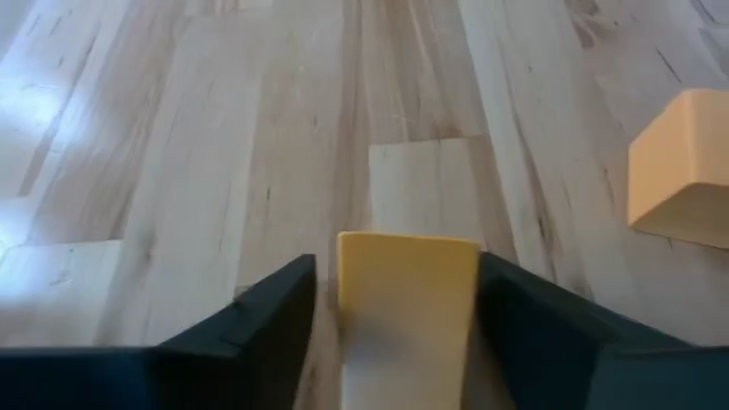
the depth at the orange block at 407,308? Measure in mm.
82 millimetres
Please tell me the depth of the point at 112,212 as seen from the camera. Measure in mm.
129 millimetres
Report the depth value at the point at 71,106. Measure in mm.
155 millimetres
